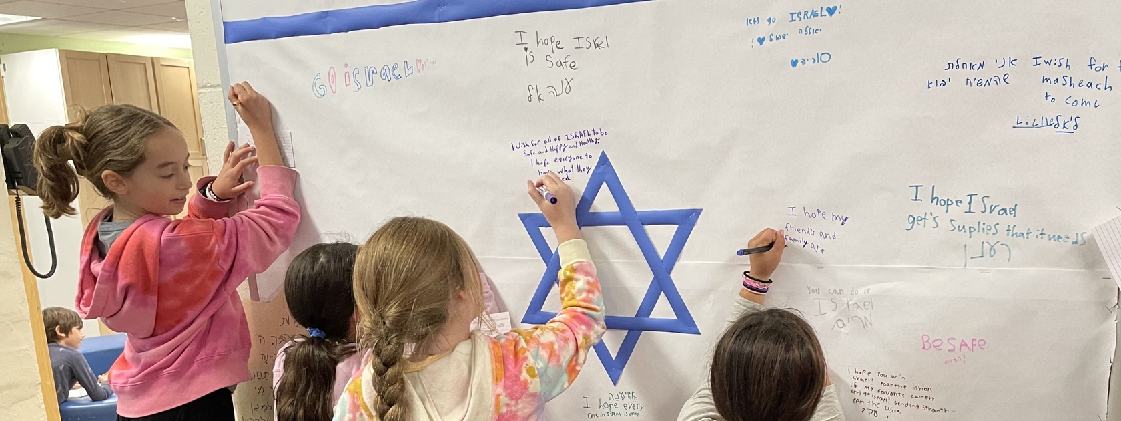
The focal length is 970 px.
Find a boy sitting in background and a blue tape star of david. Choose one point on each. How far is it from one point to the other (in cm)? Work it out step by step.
Boy sitting in background: at (71, 356), depth: about 418.2 cm
Blue tape star of david: at (648, 254), depth: about 223.9 cm
Difference in the image plane: about 236.1 cm
Depth difference = 418.2 - 223.9 = 194.3 cm
Total distance = sqrt(difference in the image plane^2 + depth difference^2) = sqrt(236.1^2 + 194.3^2) = 305.8 cm
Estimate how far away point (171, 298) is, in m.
2.350
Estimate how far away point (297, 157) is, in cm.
255.1
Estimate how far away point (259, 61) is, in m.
2.542
